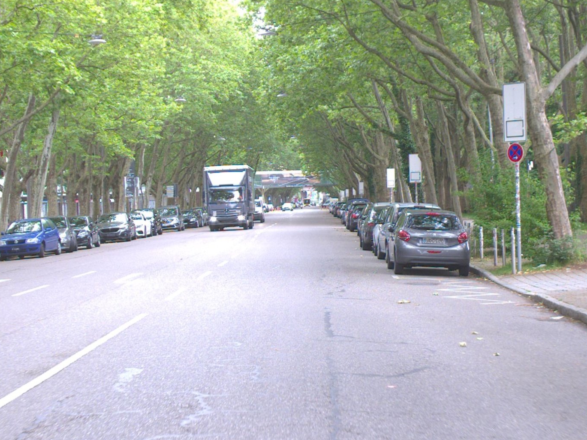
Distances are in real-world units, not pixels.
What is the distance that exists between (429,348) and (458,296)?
9.32m

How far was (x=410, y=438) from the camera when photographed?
32.5ft

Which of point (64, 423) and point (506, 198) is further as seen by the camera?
point (506, 198)

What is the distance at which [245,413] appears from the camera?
11.0 m

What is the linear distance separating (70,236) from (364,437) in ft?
148

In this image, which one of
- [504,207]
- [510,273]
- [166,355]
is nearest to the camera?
[166,355]

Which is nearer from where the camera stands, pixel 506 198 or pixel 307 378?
pixel 307 378

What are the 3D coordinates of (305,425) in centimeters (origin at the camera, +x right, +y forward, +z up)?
(8, 1028, -143)

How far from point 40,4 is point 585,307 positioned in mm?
32040

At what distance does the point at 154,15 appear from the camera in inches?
2266

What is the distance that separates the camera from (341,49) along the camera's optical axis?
2099 inches

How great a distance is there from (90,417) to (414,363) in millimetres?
4514

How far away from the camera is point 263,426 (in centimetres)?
1024

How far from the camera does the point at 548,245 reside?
32090 mm

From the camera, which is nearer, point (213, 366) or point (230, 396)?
point (230, 396)

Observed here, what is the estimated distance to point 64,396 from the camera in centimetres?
1208

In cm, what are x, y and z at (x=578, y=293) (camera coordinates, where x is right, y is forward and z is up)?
(468, 2424, -121)

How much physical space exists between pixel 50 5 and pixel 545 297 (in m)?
28.4

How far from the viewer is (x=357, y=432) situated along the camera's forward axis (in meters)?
10.1

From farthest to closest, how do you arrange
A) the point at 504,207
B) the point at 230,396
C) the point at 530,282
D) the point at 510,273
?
the point at 504,207
the point at 510,273
the point at 530,282
the point at 230,396

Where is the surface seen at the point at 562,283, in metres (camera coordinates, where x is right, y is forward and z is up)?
(5.05, 27.67, -1.18)

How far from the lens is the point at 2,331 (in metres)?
18.7

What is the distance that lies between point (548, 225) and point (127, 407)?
2175cm
